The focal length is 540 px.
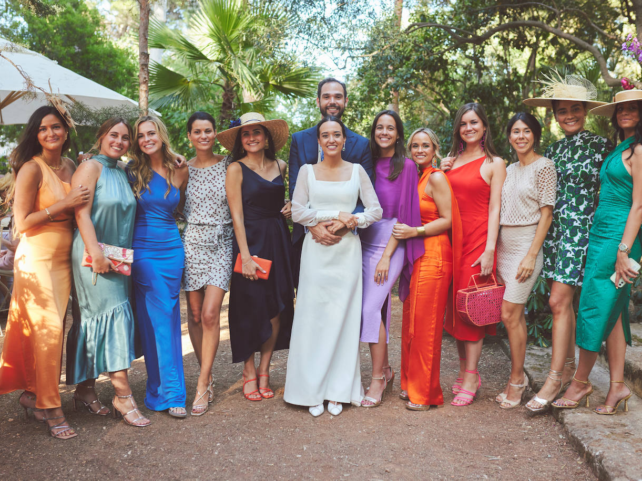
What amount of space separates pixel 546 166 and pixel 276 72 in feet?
20.4

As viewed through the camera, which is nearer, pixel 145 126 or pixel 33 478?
pixel 33 478

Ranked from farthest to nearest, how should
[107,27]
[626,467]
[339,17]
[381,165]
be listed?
1. [107,27]
2. [339,17]
3. [381,165]
4. [626,467]

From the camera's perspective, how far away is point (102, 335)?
3676mm

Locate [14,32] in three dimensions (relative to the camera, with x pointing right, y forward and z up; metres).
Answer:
(-7.03, 12.56, 4.78)

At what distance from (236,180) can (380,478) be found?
7.33 feet

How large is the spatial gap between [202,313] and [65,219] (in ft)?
3.77

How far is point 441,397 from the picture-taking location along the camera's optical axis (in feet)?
13.2

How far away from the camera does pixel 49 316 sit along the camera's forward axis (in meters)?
3.54

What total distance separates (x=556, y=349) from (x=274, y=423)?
205 cm

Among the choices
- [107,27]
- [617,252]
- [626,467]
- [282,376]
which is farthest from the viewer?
[107,27]

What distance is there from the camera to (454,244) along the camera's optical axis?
3941mm

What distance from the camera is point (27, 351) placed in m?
3.57

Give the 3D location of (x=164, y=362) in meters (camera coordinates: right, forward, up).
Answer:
(-1.13, 3.92, -0.88)

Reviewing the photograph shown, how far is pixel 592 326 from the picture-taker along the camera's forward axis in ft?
11.4

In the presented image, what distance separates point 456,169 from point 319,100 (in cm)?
126

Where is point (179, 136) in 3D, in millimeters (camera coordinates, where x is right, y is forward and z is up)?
(-3376, 12980, 2493)

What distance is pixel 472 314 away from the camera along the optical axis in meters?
3.78

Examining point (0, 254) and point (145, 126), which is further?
point (0, 254)

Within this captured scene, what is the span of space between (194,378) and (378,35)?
637cm

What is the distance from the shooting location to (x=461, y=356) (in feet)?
13.9

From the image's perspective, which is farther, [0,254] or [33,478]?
[0,254]

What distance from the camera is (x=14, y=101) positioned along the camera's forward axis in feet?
25.3
